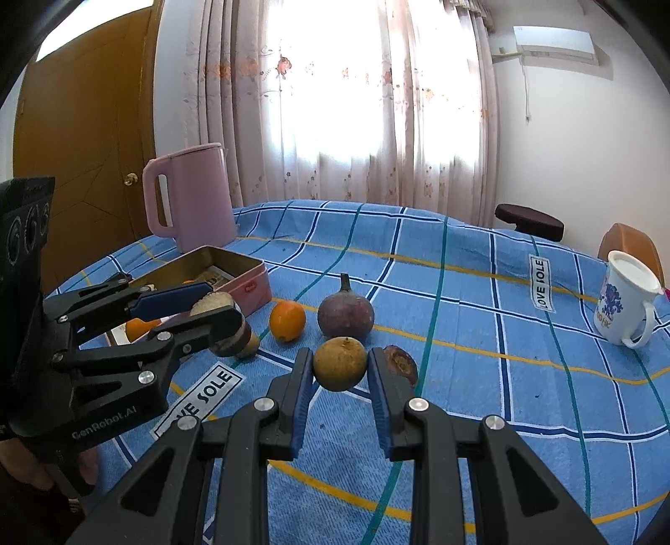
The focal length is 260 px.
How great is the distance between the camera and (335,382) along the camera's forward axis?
4.23 inches

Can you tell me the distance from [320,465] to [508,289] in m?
0.312

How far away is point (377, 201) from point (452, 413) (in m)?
1.399

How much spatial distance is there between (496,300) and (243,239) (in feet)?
1.523

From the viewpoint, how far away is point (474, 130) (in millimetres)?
1582

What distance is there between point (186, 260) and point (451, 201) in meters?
1.964

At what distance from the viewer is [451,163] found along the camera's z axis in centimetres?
165.2

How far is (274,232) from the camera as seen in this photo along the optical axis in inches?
19.24

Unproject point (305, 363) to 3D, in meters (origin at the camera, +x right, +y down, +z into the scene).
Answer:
(-0.013, 0.031, 0.103)

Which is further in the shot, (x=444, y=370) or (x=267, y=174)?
(x=267, y=174)

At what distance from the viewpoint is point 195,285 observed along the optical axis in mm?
150

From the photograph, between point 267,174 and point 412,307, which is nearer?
point 412,307

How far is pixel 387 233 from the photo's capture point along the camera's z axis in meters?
0.400

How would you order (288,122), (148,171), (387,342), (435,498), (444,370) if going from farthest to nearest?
1. (288,122)
2. (148,171)
3. (387,342)
4. (444,370)
5. (435,498)

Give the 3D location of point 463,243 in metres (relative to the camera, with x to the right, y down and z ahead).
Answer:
(0.186, -0.066, 0.344)

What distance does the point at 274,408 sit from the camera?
7.4cm

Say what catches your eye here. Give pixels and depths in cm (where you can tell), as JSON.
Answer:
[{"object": "stem", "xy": [345, 283], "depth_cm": 23.5}, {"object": "pink kettle", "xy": [190, 196], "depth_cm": 41.4}, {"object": "round yellow-brown fruit", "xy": [340, 362], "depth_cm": 10.8}, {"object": "dark shrivelled fruit", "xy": [401, 362], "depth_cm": 18.0}, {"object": "white mug", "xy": [625, 308]}]

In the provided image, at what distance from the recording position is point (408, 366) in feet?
0.593
